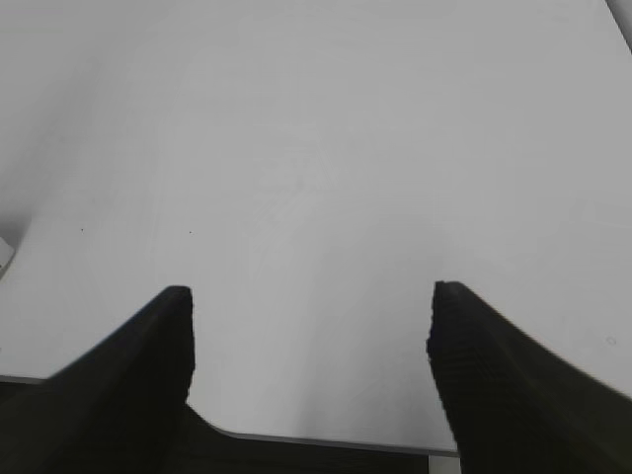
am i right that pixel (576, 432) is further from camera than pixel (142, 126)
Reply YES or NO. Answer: NO
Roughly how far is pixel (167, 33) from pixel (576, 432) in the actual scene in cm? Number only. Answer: 62.1
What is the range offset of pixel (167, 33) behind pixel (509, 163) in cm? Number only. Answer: 13.4
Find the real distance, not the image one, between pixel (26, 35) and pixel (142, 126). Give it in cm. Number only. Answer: 24.0
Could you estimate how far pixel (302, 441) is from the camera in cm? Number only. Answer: 32.2
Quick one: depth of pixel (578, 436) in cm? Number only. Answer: 6.1
